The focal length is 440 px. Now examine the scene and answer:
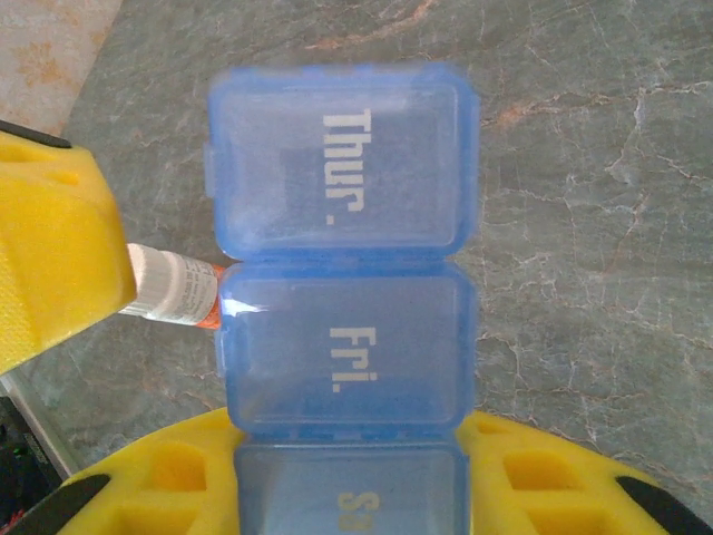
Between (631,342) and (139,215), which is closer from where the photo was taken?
(631,342)

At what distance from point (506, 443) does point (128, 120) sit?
50.9 cm

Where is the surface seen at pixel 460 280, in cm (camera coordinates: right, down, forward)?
(1.5, 0.2, 6.6)

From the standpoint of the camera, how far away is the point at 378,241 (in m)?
0.065

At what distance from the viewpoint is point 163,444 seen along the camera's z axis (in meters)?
0.070

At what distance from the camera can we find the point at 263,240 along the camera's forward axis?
0.217 ft

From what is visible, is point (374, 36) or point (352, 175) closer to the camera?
point (352, 175)

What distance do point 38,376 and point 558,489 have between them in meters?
0.512

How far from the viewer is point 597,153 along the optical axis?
8.53 inches

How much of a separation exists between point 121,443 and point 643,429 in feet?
1.160

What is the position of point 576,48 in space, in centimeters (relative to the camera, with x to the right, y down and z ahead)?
(11.7, -11.7, 23.5)

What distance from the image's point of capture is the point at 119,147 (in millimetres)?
458

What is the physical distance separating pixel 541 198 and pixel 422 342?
7.30 inches

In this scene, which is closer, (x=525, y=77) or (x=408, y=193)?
(x=408, y=193)

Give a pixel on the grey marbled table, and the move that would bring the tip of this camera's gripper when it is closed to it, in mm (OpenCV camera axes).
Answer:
(579, 223), offset (107, -55, 120)

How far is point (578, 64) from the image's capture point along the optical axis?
0.233 m

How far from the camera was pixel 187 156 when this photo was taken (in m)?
0.391

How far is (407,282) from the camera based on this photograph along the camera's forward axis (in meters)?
0.065

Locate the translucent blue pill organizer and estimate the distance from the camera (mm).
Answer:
(340,268), 67 mm

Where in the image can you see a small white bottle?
(167, 292)
